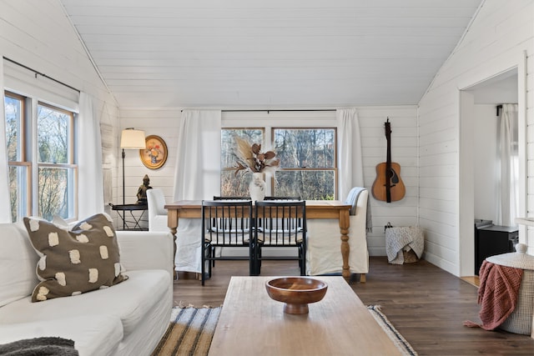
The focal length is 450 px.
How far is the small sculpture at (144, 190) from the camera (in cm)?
577.7
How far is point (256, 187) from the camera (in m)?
4.918
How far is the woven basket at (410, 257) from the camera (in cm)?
560.9
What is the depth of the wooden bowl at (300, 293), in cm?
207.2
